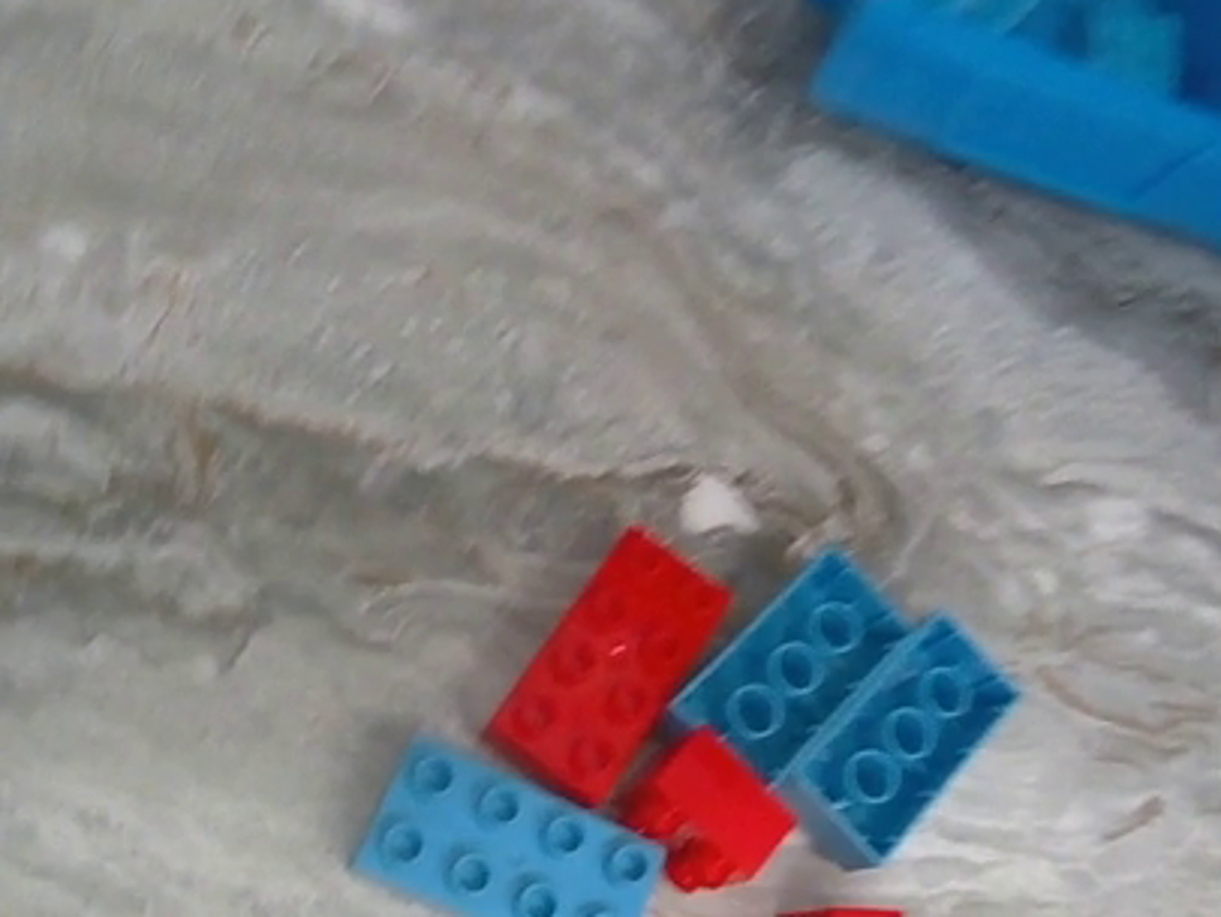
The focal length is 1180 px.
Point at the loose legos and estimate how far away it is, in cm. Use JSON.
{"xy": [711, 798], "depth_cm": 26.6}
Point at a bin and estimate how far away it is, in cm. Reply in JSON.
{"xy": [1135, 124], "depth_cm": 33.7}
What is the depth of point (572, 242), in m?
0.336
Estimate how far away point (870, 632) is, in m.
0.305
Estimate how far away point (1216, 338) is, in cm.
39.7
